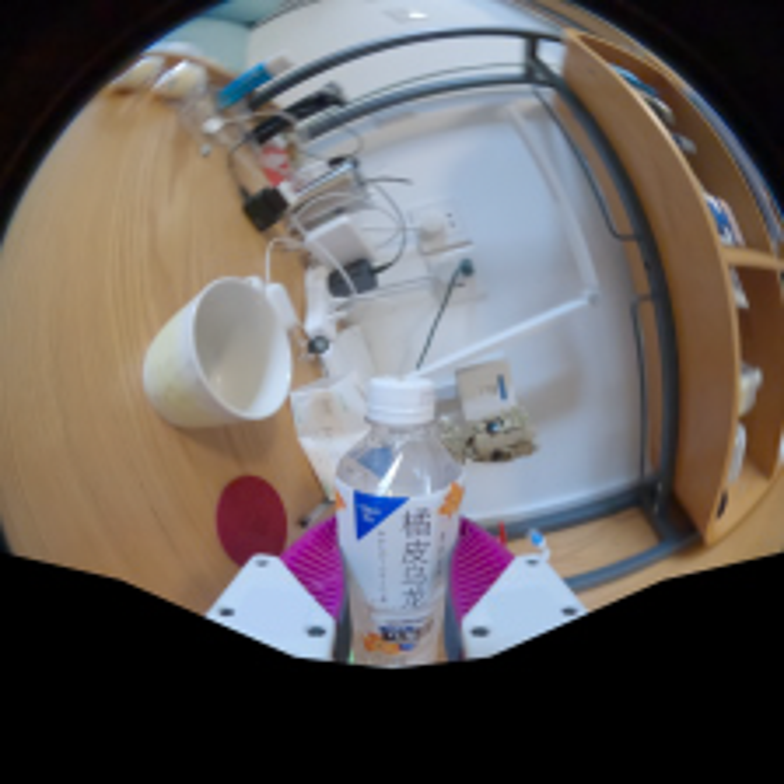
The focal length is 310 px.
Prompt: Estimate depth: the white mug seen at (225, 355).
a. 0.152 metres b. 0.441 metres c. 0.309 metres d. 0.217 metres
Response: d

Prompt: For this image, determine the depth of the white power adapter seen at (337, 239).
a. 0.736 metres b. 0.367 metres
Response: b

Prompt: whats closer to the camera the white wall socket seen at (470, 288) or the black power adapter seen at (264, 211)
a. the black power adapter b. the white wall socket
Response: a

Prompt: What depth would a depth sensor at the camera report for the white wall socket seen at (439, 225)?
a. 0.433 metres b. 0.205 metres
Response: a

